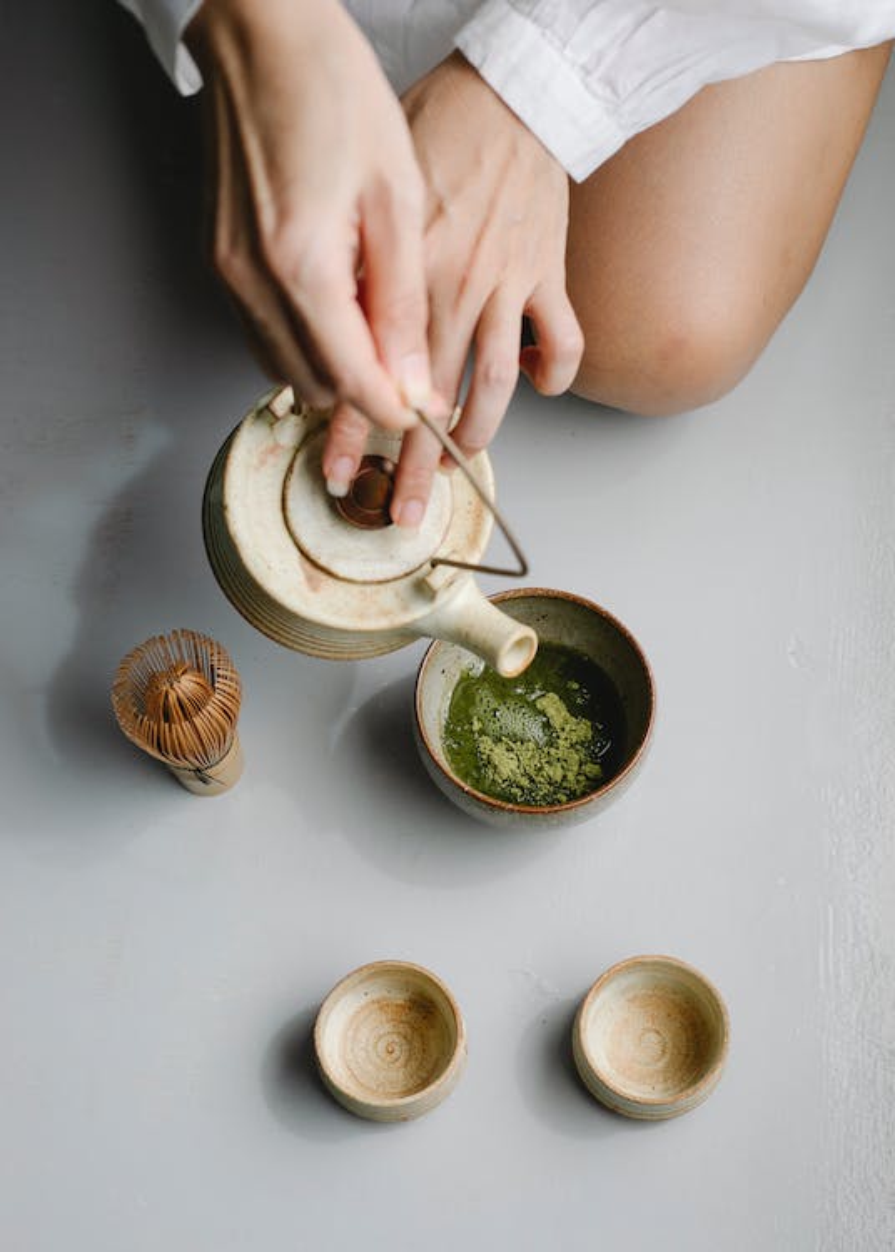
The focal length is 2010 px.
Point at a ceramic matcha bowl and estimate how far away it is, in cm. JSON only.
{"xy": [556, 726], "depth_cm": 103.2}
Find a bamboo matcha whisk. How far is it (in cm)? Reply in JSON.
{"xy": [182, 708], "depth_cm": 96.3}
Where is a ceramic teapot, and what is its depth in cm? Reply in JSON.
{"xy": [349, 548], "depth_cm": 88.1}
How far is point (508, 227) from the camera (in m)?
0.89
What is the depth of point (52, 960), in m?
1.02
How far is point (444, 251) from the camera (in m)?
0.88
